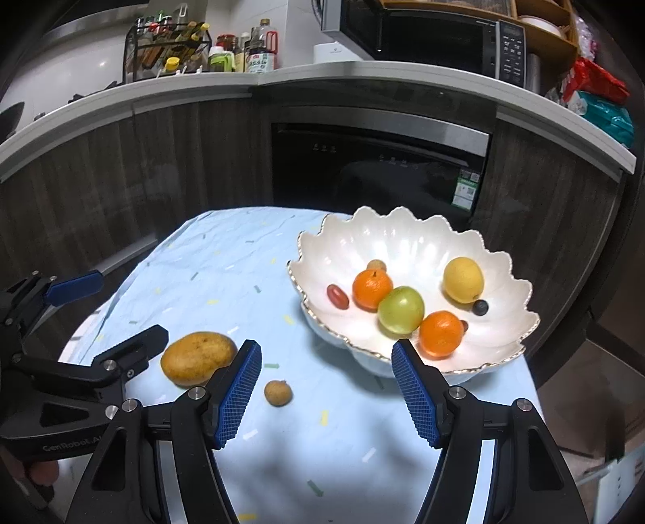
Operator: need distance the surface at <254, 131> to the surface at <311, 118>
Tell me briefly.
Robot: About 20.4 cm apart.
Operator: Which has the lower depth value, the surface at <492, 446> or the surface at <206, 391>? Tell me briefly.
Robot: The surface at <206, 391>, by the look of it.
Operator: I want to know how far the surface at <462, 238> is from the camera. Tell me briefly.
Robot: The depth is 32.8 cm.
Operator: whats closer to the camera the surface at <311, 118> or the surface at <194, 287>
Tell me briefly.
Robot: The surface at <194, 287>.
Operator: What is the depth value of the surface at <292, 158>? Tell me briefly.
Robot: 65.4 cm from the camera.
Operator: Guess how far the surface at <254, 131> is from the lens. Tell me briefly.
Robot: Its depth is about 64.1 cm.
